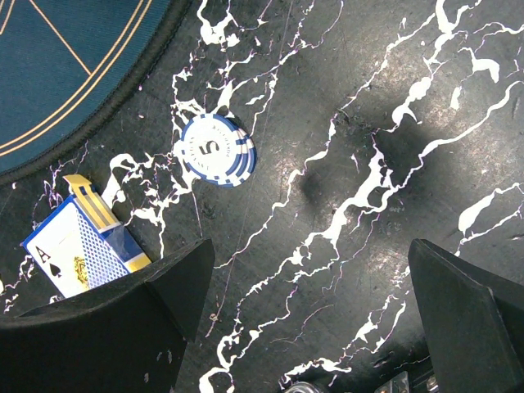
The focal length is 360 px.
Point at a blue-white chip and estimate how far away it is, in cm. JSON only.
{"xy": [215, 149], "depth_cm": 21.3}
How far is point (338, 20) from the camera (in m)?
0.19
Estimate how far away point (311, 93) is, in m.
0.20
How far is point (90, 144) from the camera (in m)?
0.24
